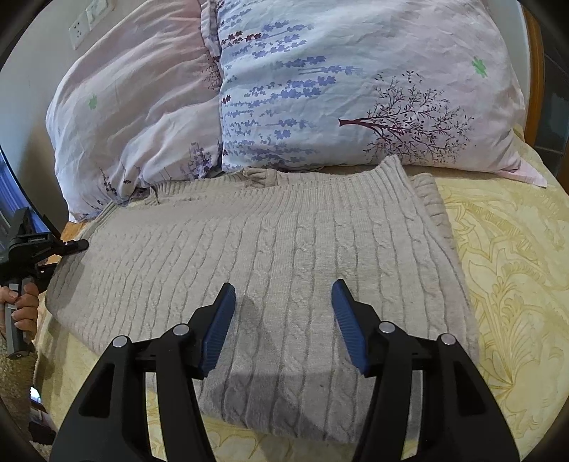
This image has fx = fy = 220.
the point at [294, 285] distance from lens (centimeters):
13.2
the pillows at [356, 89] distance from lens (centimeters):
16.1
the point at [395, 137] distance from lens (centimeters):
17.6
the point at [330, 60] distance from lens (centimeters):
15.3
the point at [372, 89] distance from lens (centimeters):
15.6
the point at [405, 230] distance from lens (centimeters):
13.6
